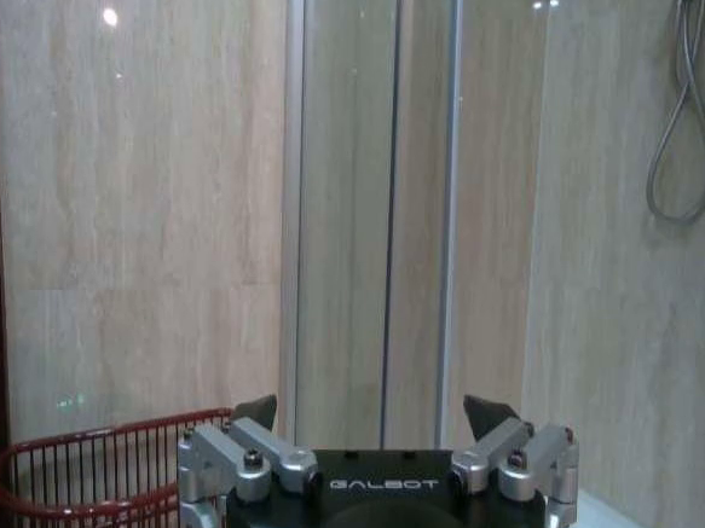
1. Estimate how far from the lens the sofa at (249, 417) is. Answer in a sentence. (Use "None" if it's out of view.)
None
2. For this image, is the camera closer to the spot at pixel (32, 33) or not, when compared with the spot at pixel (635, 491)?
Yes.
3. Give the pixel coordinates of the hamper. (Use "None" if it's out of view.)
(94, 481)
4. camera-to-spot at pixel (480, 224) minus camera-to-spot at pixel (261, 248)? Tell me briefly.
By about 32.5 cm.
